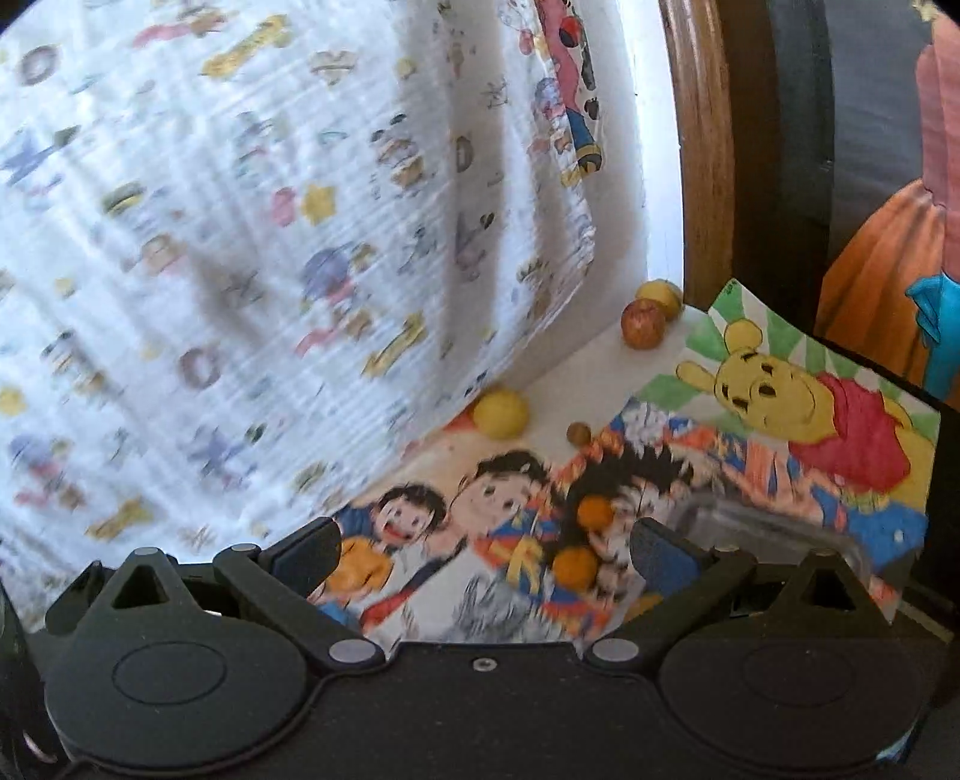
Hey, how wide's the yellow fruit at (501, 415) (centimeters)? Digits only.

6.2

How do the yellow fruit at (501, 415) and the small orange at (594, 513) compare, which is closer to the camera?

small orange

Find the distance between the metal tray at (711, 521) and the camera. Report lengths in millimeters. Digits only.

372

